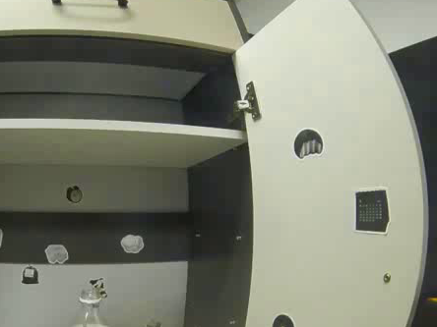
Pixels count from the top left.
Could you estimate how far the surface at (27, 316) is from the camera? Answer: Approximately 455 mm.
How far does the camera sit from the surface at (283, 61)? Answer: Approximately 405 mm.
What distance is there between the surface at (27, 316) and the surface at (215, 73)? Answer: Approximately 641 mm.
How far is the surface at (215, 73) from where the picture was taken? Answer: Approximately 566 mm.
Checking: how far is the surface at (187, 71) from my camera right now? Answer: Approximately 559 mm.
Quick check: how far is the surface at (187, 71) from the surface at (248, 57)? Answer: Approximately 137 mm.
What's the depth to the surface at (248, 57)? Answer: Approximately 472 mm.
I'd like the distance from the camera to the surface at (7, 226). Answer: Approximately 479 mm.
